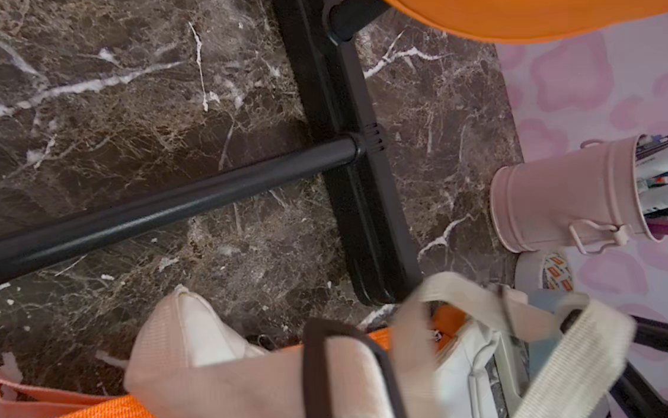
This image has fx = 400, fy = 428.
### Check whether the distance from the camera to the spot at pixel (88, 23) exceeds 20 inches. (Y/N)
N

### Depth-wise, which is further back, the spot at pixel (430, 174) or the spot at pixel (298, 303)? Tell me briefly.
Farther: the spot at pixel (430, 174)

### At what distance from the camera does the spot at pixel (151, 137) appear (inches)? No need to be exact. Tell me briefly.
Its depth is about 9 inches.

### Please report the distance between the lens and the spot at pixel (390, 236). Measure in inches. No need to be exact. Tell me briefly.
12 inches.

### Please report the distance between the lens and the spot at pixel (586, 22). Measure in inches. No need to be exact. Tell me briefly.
Approximately 7 inches.

